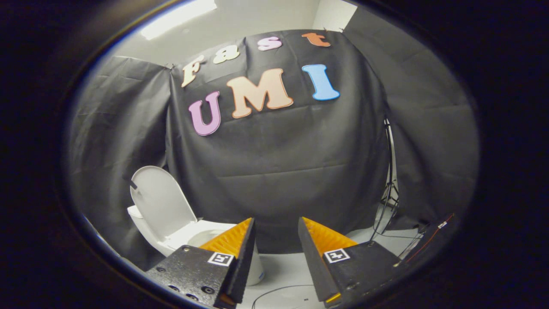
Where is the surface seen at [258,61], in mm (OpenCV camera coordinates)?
(-139, -779, 737)

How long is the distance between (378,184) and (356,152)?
361mm

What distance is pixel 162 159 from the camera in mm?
737

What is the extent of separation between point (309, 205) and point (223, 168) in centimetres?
55.9

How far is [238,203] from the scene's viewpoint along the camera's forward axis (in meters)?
0.775

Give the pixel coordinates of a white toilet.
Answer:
(184,235)

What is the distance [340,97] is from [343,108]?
9.2 cm

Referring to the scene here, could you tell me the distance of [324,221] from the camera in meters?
0.735

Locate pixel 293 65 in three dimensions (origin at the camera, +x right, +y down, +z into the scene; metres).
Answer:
(0.097, -0.694, 0.712)

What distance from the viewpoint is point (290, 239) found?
0.747m

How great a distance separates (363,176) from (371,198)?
25.0 centimetres

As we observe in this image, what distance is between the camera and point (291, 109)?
724 millimetres

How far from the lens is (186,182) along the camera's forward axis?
833 mm

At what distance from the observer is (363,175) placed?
71.2 centimetres

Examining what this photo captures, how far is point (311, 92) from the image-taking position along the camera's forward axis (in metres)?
0.706
